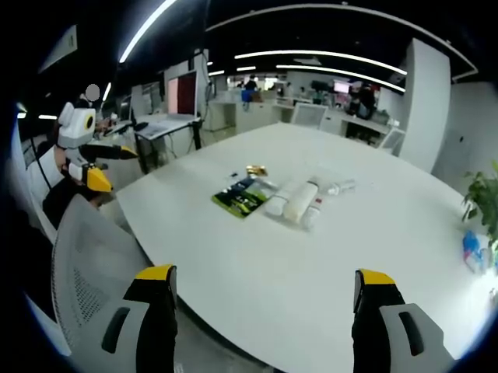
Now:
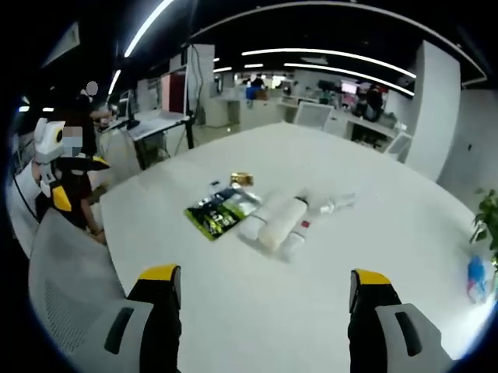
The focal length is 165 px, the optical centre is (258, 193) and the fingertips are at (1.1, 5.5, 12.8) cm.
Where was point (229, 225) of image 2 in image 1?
[255, 206]
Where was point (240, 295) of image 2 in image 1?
[274, 258]
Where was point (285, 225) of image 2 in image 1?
[303, 201]
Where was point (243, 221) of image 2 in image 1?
[267, 202]
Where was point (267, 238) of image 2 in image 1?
[290, 212]
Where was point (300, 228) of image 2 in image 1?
[315, 203]
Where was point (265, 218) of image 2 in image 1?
[287, 197]
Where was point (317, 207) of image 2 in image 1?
[325, 189]
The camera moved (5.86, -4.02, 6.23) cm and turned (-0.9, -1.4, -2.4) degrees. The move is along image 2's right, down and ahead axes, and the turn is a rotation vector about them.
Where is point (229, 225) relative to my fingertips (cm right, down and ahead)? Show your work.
Same point in image 1: (255, 206)
Lens distortion: small
Corrected for the turn = (255, 206) rotated by (0.9, 1.4, 2.4) degrees = (259, 203)
Shift in x = 259 - 229 = 30 px
Pixels from centre = 259 - 258 = 1 px
Depth = (focal length * move right - pixels from centre * move ahead) / shift = (165 * 5.86 - 1 * 6.23) / 30 = (966.9 - 6.23) / 30 = 960.67 / 30 = 32.0 cm
Right of the camera ~ -5.7 cm
Down from the camera ~ 6.4 cm
From the fingertips = (right, down, depth) - fingertips = (-5.7, 6.4, 32.0) - (1.1, 5.5, 12.8) = (-6.8, 0.9, 19.2) cm
Between the fingers? no
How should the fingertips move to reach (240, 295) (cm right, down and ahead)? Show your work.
Same point in image 1: (274, 258)
Lens distortion: too large to triangulate
Depth ~ 21.2 cm
Right of the camera ~ -2.7 cm
Down from the camera ~ 15.4 cm
From the fingertips = (right, down, depth) - fingertips = (-2.7, 15.4, 21.2) - (1.1, 5.5, 12.8) = (-3.8, 9.9, 8.4) cm
Between the fingers? no
